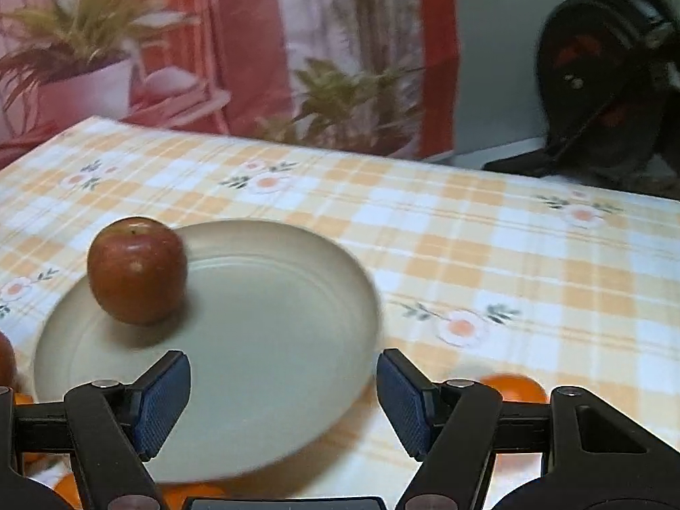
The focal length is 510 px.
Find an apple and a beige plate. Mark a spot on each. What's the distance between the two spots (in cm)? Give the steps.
Apple: at (136, 269), depth ≈ 27.0 cm
Beige plate: at (294, 310), depth ≈ 29.7 cm
Gap in the image plane ≈ 9.0 cm
Depth gap = 29.7 − 27.0 = 2.7 cm
Total distance = √(gap in the image plane² + depth gap²) = √(9.0² + 2.7²) = 9.4 cm
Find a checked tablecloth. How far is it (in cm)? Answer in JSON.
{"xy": [578, 310], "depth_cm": 26.7}
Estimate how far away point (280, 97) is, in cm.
83.9
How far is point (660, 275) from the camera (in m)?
0.28
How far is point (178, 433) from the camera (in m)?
0.23
